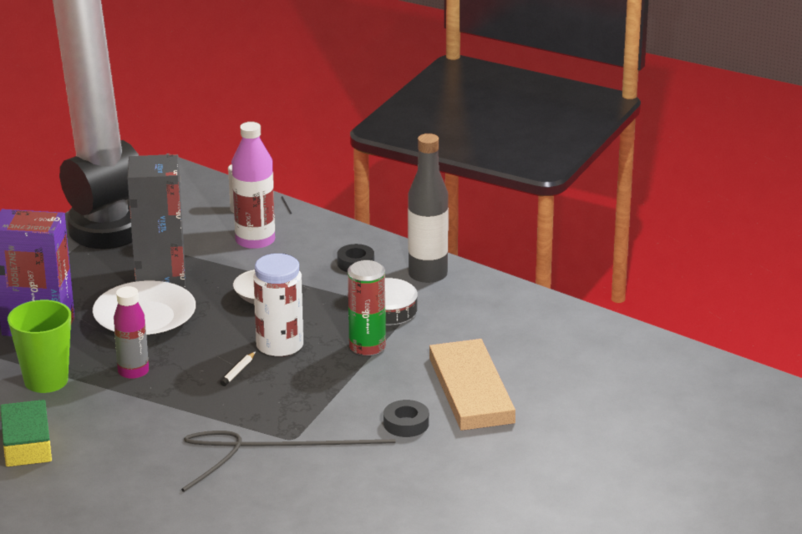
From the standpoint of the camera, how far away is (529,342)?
3169 millimetres

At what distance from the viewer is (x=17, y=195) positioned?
189.72 inches

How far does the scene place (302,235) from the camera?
11.281 ft

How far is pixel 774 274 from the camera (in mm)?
4515

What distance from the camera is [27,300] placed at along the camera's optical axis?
124.11 inches

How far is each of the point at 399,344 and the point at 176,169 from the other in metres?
0.418

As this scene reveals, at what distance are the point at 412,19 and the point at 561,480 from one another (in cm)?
289.1

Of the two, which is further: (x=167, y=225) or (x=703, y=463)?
(x=167, y=225)

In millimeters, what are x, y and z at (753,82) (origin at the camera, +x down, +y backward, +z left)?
(-448, -5294, -855)

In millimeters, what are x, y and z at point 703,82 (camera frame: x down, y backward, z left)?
(-449, -5295, -734)

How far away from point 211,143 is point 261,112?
0.623 feet

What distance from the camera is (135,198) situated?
10.540 feet

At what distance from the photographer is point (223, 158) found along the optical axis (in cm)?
496.4

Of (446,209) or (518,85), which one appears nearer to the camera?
(446,209)

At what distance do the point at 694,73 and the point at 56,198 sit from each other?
5.251 ft

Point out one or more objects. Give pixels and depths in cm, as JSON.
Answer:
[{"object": "jar", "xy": [278, 304], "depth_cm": 308.6}]

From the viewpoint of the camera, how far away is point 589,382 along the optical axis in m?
3.079

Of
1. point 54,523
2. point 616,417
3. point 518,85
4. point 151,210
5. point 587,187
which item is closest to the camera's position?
point 54,523
